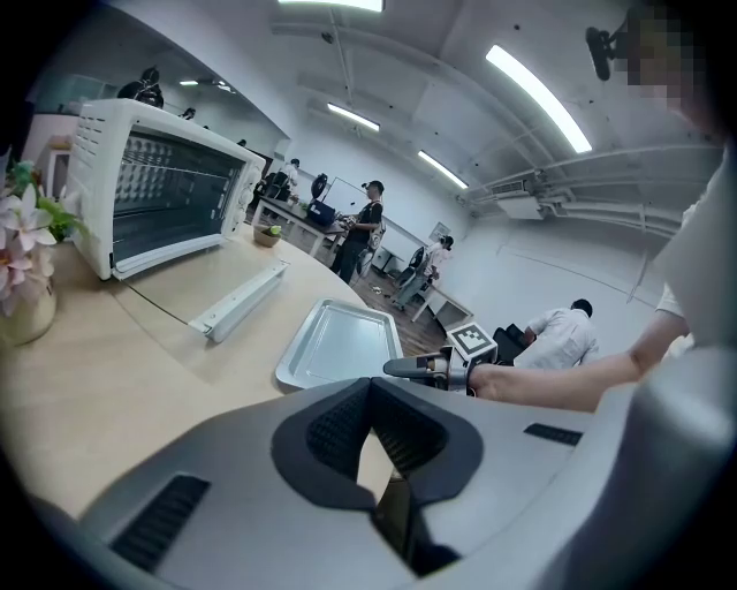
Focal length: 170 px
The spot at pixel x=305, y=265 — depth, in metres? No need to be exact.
0.64 m
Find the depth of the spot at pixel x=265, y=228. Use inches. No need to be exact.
23 in
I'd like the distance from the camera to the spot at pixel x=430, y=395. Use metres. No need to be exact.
0.08 m
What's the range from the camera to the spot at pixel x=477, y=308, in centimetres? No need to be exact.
288 cm
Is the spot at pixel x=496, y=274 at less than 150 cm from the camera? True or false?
false
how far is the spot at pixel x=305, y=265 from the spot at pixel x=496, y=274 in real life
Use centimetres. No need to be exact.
341 cm
